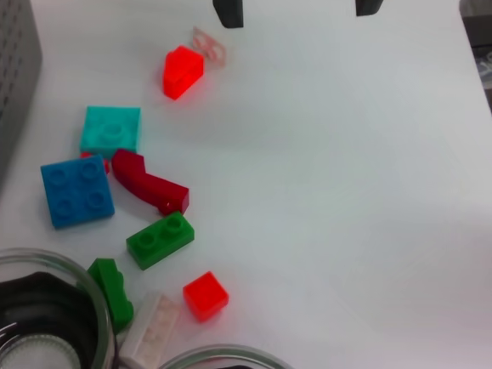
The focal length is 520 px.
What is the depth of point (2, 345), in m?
0.22
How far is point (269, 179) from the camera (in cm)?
28.8
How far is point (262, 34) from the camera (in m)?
0.37
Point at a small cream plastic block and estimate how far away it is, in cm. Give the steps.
Position in the image: (144, 347)
Opposite edges: (132, 325), (167, 341)
Size in pixels = sqrt((167 - 132)^2 + (341 - 325)^2) = 38 px
Physical size ≈ 1.7 cm
Depth = focal length * physical size / size in pixels = 520 * 1.7 / 38 = 23.3 cm
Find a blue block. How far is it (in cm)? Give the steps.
Position in the image: (79, 198)
Opposite edges: (70, 161), (84, 221)
Size in pixels = sqrt((84 - 70)^2 + (221 - 161)^2) = 62 px
Physical size ≈ 3.2 cm
Depth = focal length * physical size / size in pixels = 520 * 3.2 / 62 = 26.8 cm
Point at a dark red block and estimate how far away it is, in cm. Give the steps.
Position in the image: (166, 195)
Opposite edges: (112, 157), (186, 209)
Size in pixels = sqrt((186 - 112)^2 + (209 - 157)^2) = 90 px
Physical size ≈ 4.9 cm
Depth = focal length * physical size / size in pixels = 520 * 4.9 / 90 = 28.3 cm
